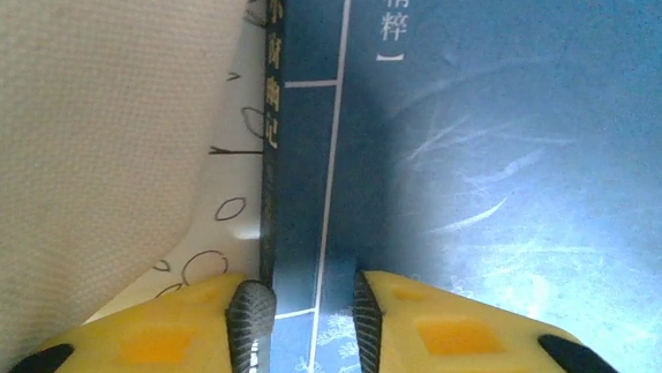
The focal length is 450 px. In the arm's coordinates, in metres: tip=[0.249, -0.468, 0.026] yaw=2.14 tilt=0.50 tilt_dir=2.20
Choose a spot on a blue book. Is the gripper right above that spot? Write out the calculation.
Blue book: pixel (463, 102)
Going straight down, the gripper lands at: (305, 291)
Offset right in the image: about 0.026 m
Offset up in the image: about 0.041 m
Image right, in the arm's axes = (cos(yaw), sin(yaw)) = (cos(2.14), sin(2.14)) = (-0.539, 0.842)
Image up, in the arm's axes = (-sin(yaw), cos(yaw)) = (-0.842, -0.539)
Move = offset right * image right + offset up * image up = 0.026 * (-0.539, 0.842) + 0.041 * (-0.842, -0.539) = (-0.049, 0.000) m
New position = tip + move = (0.249, -0.468) + (-0.049, 0.000) = (0.200, -0.468) m
Length of the move = sqrt((-0.049)^2 + 0.000^2) = 0.049 m
Lined up (within 0.02 m)? 0.049 >= 0.02, so no
